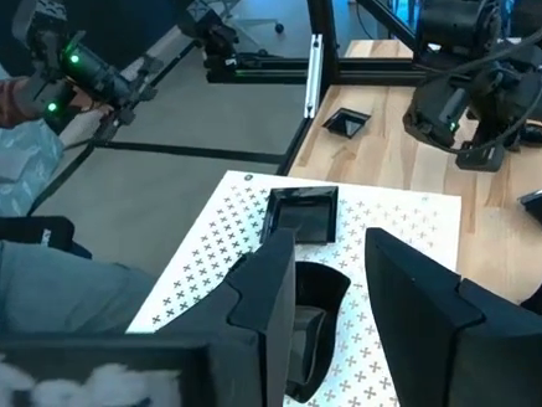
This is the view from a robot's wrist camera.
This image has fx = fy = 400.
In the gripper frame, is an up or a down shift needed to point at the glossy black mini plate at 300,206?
down
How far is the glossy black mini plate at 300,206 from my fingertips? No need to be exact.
10 inches
